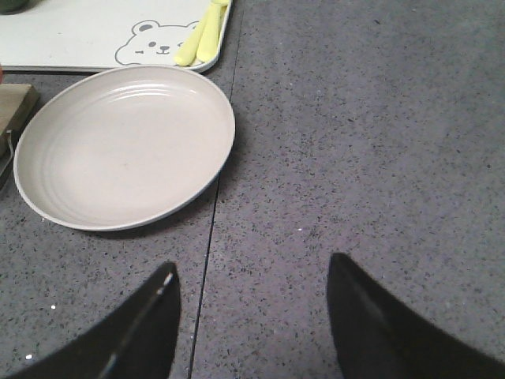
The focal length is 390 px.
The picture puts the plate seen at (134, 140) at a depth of 38.0 centimetres.
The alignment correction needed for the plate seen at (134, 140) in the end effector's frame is 11.5 centimetres left and 2.5 centimetres down.
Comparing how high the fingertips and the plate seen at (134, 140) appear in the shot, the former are lower.
